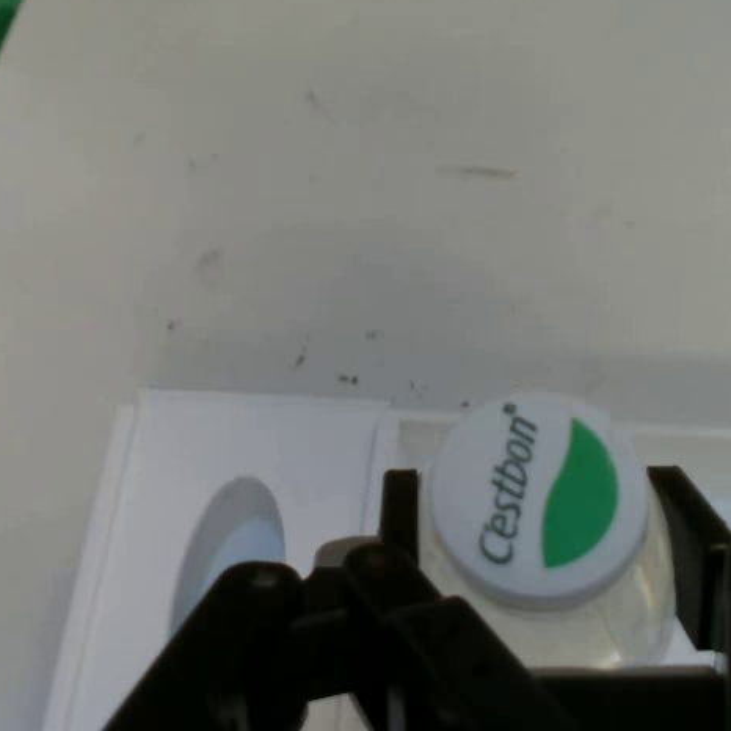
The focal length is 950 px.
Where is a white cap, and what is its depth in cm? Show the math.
Pixel: (538, 491)
Endpoints: (474, 413), (604, 587)
Size in the image = √((604 − 474)² + (587 − 413)²) = 217 px
Physical size ≈ 3.6 cm
Distance from the camera = focal length × physical size ÷ size in the image = 950 × 3.6 ÷ 217 = 15.8 cm
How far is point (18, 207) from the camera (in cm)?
52.2
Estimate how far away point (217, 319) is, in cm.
46.7
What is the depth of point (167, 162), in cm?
51.4
